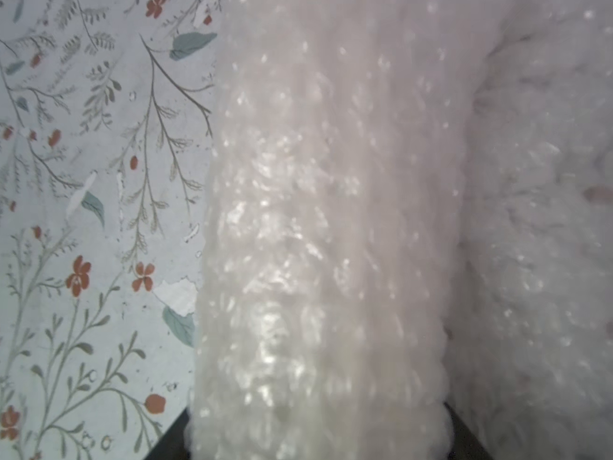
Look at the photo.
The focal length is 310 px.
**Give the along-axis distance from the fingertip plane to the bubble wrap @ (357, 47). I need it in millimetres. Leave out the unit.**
15

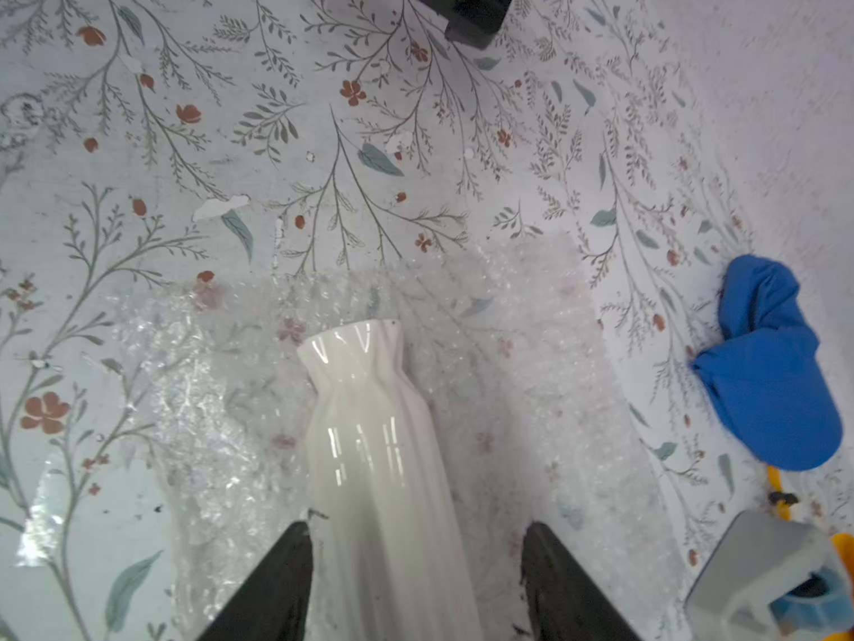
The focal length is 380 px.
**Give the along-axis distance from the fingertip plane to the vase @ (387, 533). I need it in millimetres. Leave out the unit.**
40

